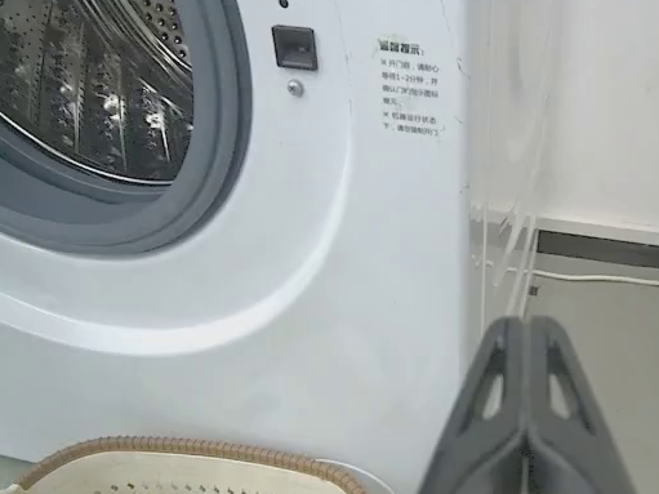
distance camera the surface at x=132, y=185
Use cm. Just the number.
58.5

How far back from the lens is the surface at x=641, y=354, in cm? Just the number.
76.1

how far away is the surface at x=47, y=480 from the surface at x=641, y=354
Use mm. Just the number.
657

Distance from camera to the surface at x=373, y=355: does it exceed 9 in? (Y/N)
Y.

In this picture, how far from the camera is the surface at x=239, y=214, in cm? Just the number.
44.6

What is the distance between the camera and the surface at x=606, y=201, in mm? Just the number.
858

